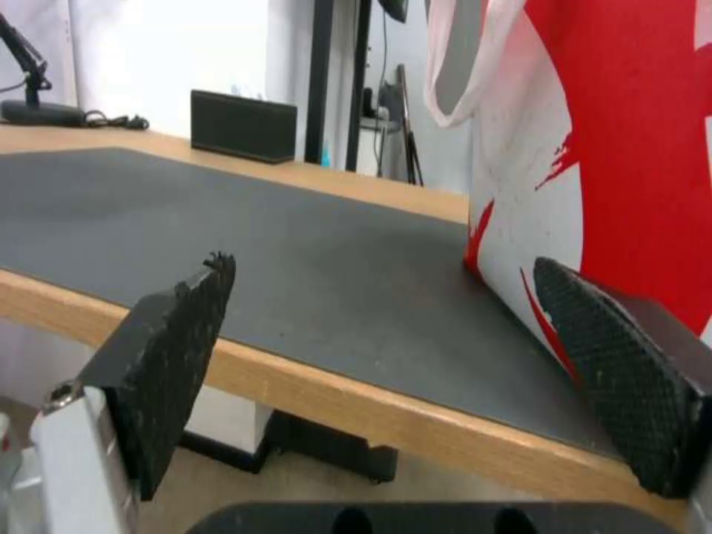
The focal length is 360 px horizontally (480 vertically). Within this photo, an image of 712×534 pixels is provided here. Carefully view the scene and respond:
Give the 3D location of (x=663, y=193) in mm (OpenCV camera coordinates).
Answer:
(139, -25, 162)

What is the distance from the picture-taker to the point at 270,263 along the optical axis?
351mm

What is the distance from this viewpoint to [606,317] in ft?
0.306

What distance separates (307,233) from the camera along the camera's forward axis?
432 millimetres

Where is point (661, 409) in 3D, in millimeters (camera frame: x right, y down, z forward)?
(66, 23, 77)

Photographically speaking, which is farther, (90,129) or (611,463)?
(90,129)

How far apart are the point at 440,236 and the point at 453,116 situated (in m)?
0.268

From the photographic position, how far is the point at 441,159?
2943mm

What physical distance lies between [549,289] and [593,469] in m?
0.133

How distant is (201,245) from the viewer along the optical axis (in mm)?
364

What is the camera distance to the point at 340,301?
31.0cm

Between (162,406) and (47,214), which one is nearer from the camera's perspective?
(162,406)

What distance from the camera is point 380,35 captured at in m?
2.780

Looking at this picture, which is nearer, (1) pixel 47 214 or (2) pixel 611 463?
(2) pixel 611 463

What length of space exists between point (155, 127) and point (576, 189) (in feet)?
3.385

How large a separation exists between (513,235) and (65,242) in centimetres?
39.1

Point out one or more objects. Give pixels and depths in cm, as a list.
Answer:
- black tissue box [243,126]: 77.2 cm
- takeout bag [594,119]: 18.3 cm

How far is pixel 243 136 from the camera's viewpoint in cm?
77.7
